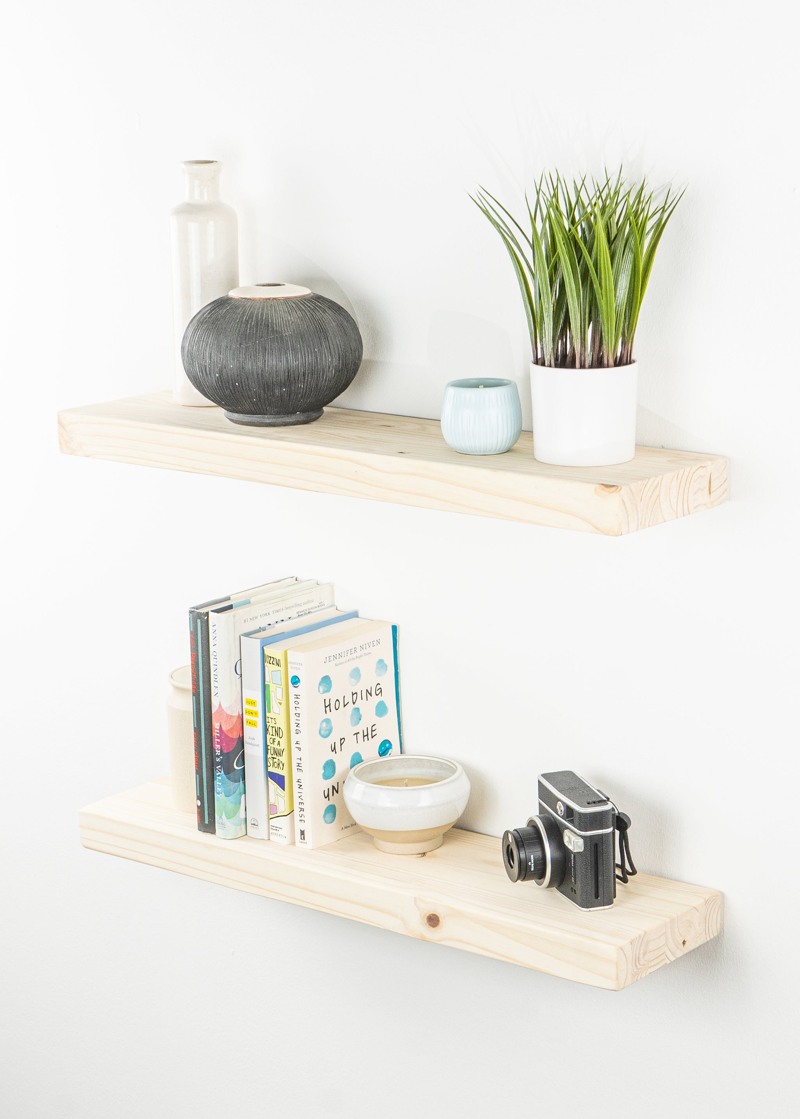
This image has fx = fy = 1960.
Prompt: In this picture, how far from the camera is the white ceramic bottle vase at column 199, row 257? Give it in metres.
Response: 1.97 m

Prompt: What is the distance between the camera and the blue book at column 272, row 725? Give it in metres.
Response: 1.95 m

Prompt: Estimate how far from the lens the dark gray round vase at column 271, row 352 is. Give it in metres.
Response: 1.83 m

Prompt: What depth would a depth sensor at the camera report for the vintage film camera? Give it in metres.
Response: 1.79 m

